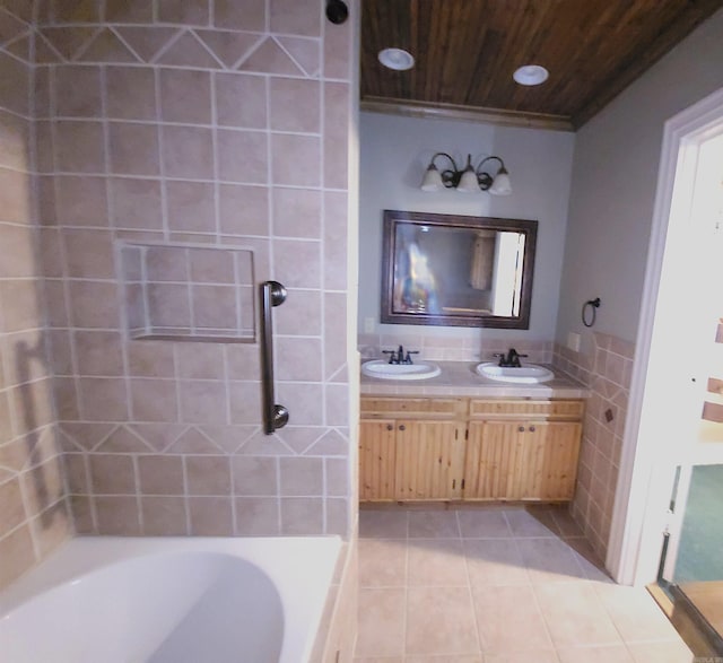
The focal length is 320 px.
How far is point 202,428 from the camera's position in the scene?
1.03 meters

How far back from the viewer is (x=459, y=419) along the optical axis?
1.84 meters

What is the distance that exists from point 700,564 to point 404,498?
1535 mm

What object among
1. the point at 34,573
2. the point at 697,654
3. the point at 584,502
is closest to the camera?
the point at 697,654

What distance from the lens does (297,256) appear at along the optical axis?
0.96m

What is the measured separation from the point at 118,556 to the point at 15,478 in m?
0.38

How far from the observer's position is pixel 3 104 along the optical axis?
83cm

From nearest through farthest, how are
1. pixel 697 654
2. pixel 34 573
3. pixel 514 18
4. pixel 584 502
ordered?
pixel 697 654, pixel 34 573, pixel 514 18, pixel 584 502

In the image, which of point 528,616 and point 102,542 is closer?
point 102,542

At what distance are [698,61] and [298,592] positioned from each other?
229 cm

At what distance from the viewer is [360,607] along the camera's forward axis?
1.43m

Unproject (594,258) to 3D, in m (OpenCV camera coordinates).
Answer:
(1.32, -0.41, 1.80)

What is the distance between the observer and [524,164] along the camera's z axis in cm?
207

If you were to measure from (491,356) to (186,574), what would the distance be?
200 centimetres

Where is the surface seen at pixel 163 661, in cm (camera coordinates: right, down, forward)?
(-62, 103, 100)

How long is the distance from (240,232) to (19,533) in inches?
42.7

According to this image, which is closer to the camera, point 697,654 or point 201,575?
point 697,654

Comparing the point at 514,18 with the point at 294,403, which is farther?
the point at 514,18

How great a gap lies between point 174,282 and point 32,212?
40 cm

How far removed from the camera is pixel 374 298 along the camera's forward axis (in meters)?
2.19

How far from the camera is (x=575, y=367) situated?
1956mm

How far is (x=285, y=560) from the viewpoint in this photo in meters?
1.02

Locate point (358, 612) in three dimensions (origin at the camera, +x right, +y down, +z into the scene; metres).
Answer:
(-0.01, 1.25, 1.42)
